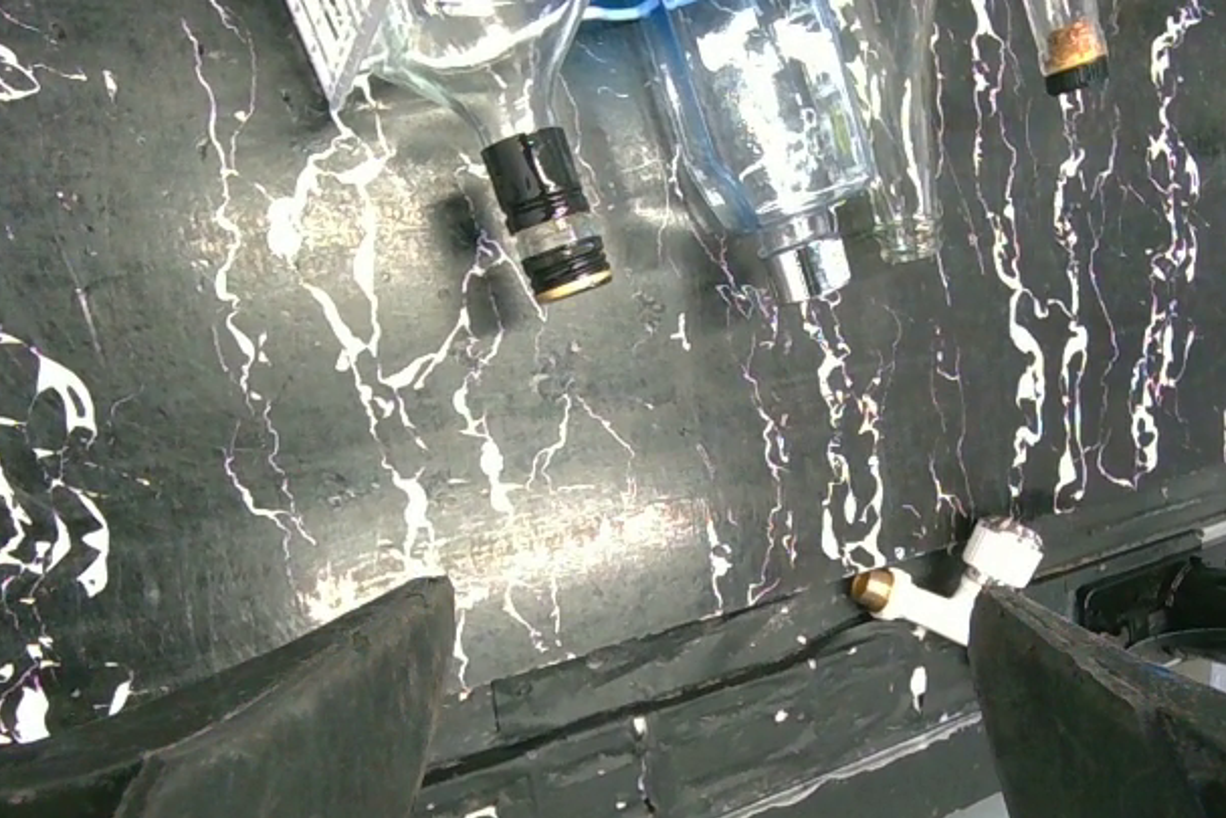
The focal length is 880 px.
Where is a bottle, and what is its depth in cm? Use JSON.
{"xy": [758, 95], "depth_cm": 31.2}
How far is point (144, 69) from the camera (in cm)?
28.0
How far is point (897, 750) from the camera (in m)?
0.476
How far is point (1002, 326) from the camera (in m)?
0.484
